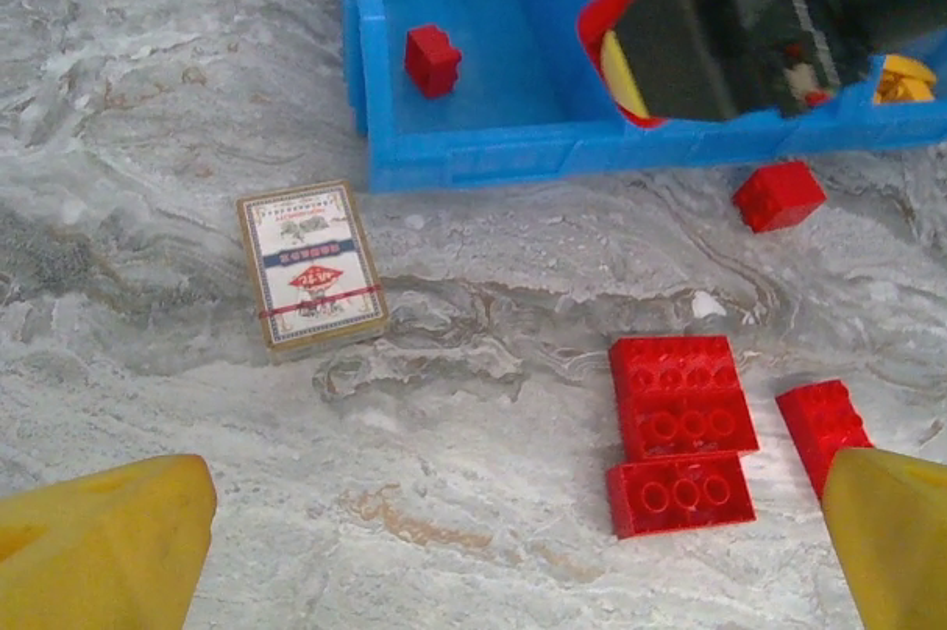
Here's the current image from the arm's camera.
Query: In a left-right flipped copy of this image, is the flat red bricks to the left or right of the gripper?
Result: left
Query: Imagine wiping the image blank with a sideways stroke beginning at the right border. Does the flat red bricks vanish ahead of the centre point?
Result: yes
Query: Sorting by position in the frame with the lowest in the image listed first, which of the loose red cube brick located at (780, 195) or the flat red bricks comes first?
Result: the flat red bricks
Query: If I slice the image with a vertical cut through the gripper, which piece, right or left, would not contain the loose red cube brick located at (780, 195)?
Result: left
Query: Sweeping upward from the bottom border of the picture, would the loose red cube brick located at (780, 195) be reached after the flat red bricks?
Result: yes
